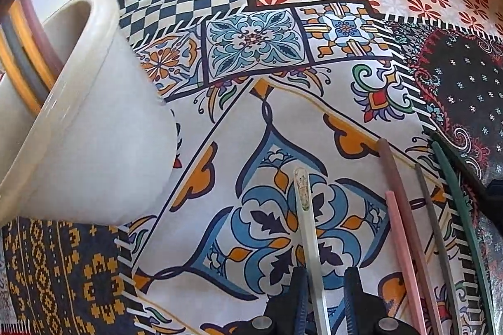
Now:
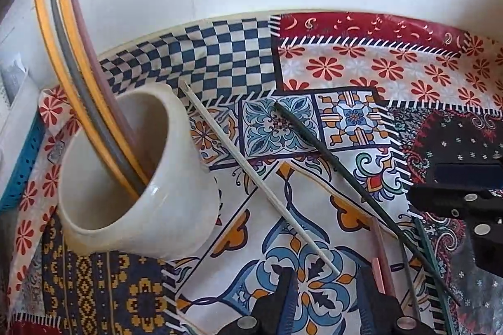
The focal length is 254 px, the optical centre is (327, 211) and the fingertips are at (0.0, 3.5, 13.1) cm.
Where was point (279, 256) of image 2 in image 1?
[260, 198]
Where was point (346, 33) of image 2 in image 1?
out of view
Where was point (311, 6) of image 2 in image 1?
out of view
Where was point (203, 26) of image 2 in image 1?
out of view
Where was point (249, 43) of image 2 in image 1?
out of view
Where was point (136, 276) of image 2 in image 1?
[88, 254]
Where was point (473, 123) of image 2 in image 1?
[479, 46]
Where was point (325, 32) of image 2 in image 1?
out of view
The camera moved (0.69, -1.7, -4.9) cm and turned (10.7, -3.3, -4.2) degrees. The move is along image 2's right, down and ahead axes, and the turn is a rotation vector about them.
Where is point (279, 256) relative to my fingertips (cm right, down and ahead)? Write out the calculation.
Same point in image 1: (260, 198)
Lens distortion: too large to triangulate
Depth ≈ 17.9 cm
Right of the camera ≈ -3.5 cm
Down from the camera ≈ 3.3 cm
Offset = (right, down, depth) − fingertips = (-3.5, 3.3, 17.9) − (0.0, 3.5, 13.1) = (-3.5, -0.2, 4.8) cm
Between the fingers? no
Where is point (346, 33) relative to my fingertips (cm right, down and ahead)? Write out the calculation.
Same point in image 1: out of view, so can't triangulate
Depth ≈ 24.1 cm
Right of the camera ≈ 2.1 cm
Down from the camera ≈ -20.6 cm
Offset = (right, down, depth) − fingertips = (2.1, -20.6, 24.1) − (0.0, 3.5, 13.1) = (2.1, -24.1, 11.0) cm
Between the fingers? no
